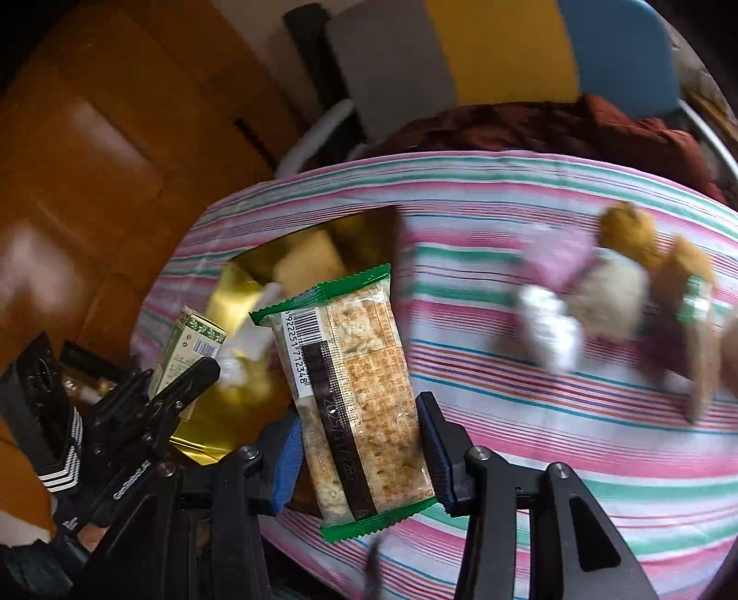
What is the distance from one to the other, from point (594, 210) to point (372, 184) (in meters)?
0.272

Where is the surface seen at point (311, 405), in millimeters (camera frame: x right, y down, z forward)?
(-21, 31, 104)

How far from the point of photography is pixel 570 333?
15.6 centimetres

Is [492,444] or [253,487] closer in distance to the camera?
[253,487]

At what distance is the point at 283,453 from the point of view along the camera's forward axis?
81 millimetres

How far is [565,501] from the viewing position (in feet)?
0.163

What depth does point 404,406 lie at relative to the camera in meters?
0.105

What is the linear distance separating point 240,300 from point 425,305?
0.232 metres

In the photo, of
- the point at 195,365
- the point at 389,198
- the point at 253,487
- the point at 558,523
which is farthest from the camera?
the point at 389,198

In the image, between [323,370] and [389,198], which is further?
[389,198]

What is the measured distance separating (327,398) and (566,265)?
0.666ft

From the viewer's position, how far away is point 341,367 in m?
0.107

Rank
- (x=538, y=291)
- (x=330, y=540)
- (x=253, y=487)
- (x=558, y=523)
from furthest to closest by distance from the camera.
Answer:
(x=538, y=291)
(x=330, y=540)
(x=253, y=487)
(x=558, y=523)

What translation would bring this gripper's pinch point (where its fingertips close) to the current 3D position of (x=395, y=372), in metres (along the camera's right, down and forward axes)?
(0.010, -0.018, -0.020)

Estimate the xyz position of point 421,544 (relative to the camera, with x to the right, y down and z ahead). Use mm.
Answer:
(41, 162, 159)

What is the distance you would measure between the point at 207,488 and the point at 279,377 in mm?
203

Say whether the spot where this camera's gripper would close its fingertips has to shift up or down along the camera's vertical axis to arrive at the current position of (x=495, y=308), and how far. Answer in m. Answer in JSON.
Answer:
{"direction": "up", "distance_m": 0.048}

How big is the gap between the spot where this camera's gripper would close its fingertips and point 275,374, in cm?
16.4

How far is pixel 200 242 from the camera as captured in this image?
53.0 centimetres

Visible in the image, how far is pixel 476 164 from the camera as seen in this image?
0.928 ft

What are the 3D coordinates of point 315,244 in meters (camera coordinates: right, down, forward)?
(-0.054, -0.086, 0.295)

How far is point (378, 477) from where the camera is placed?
9.8 cm

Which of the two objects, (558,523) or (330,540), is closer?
(558,523)

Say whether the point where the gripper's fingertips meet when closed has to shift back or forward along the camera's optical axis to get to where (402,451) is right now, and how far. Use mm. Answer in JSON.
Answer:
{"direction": "back", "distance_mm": 29}

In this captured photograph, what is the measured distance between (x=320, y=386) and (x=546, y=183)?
309 mm

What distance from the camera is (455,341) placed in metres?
0.211

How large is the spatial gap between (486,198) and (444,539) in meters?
0.314
